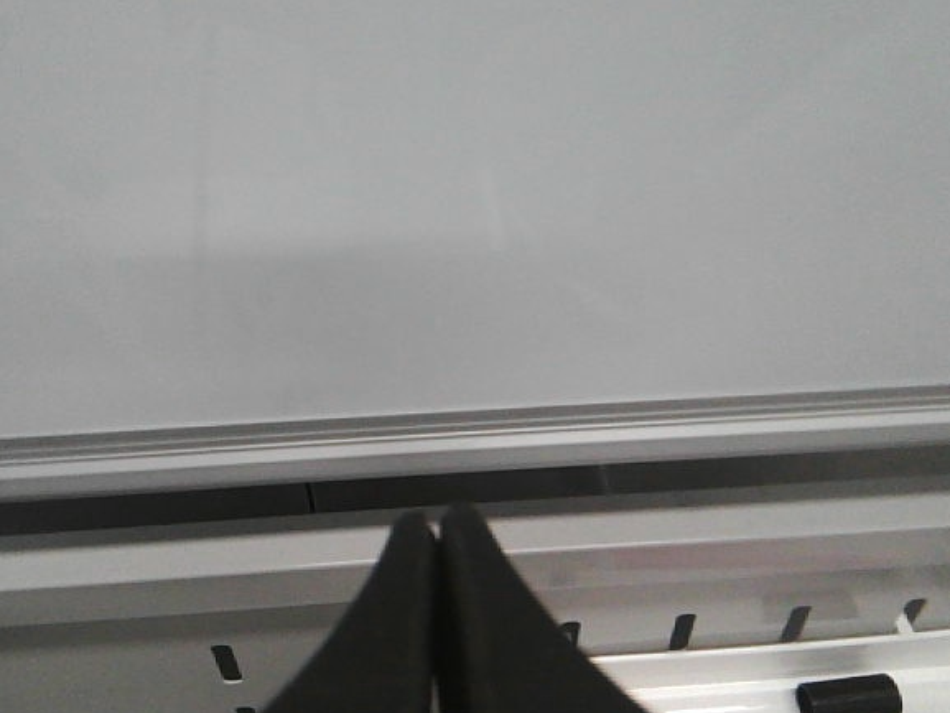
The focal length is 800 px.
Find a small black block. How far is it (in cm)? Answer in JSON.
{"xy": [850, 697], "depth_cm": 27.0}
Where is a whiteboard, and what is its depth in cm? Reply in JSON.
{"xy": [435, 186], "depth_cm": 24.0}
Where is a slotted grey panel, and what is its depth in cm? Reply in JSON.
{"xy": [106, 662], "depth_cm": 29.3}
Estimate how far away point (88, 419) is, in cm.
25.4
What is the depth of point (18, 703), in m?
0.305
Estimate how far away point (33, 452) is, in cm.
22.9
